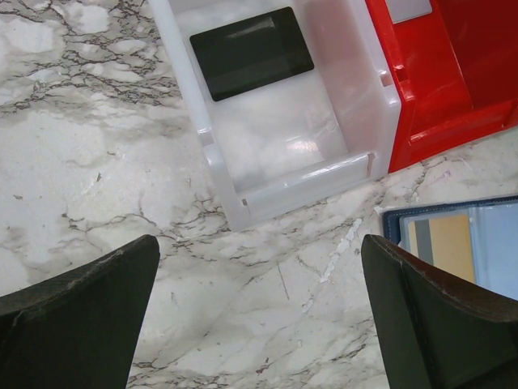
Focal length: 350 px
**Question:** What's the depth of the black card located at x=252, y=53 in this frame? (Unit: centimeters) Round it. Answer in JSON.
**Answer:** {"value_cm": 27}

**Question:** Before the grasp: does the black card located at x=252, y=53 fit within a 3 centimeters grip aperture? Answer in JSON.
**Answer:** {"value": false}

